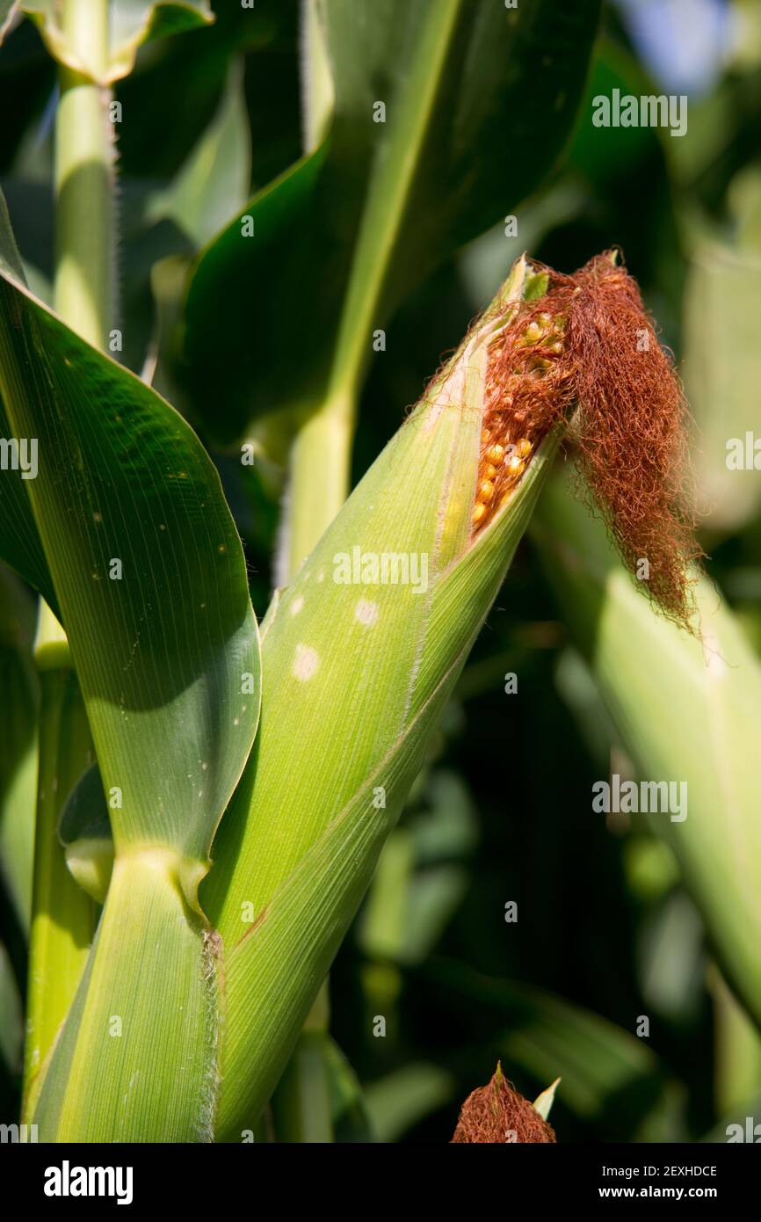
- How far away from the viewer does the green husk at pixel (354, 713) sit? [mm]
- The green husk at pixel (354, 713) sits about 431 mm away.
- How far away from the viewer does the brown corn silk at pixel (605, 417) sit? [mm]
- The brown corn silk at pixel (605, 417) sits about 466 mm away.
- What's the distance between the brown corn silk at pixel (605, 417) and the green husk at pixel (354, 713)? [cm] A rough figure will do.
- About 11 cm apart.
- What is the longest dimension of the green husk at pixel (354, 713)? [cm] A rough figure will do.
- 24 cm, roughly.
